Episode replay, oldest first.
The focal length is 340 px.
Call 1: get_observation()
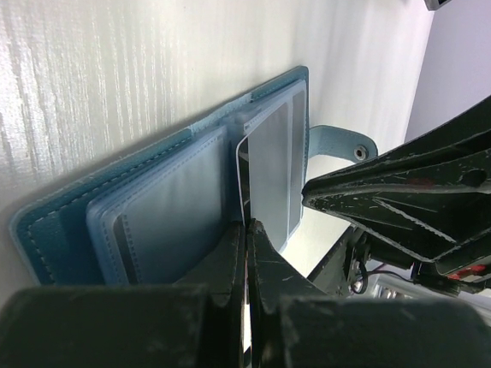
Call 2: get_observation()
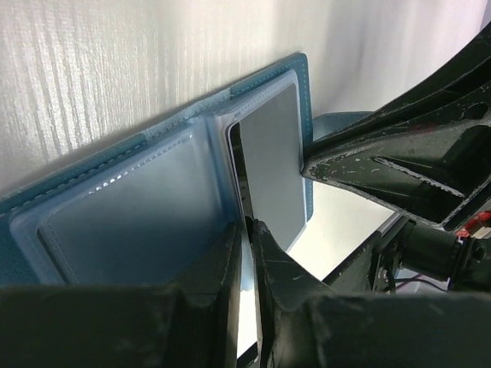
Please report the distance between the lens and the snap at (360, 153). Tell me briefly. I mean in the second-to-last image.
Roughly 0.195 meters.
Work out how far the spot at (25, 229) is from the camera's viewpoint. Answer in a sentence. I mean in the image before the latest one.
The camera is 0.073 meters from the spot at (25, 229).
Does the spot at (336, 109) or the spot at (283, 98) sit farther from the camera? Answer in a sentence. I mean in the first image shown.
The spot at (336, 109) is farther.
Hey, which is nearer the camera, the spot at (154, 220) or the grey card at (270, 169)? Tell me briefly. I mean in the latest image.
Closer: the spot at (154, 220)
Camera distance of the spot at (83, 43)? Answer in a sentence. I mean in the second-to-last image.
That's 0.078 meters.
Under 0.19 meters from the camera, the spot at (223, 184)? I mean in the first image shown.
Yes.
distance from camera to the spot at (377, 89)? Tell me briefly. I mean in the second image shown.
0.260 meters.
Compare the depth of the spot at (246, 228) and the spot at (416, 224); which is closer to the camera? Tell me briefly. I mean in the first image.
The spot at (246, 228), I think.
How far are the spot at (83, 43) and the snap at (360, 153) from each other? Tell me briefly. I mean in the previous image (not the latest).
Around 0.158 meters, point to point.
